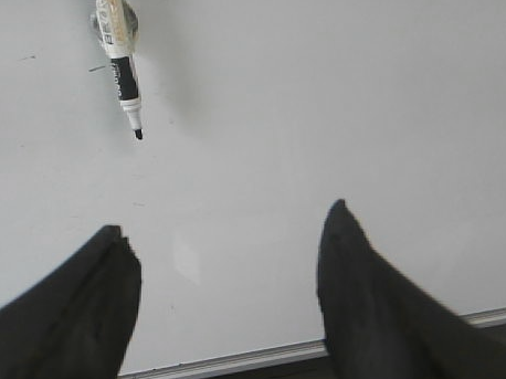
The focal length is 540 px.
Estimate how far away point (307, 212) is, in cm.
45.1
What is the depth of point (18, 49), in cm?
35.8
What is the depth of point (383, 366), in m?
0.080
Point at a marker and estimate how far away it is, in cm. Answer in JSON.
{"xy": [116, 20], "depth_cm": 34.2}
